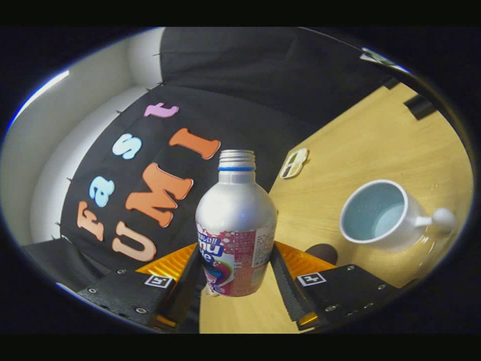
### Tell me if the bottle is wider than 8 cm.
No.

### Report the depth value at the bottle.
10.0 cm.

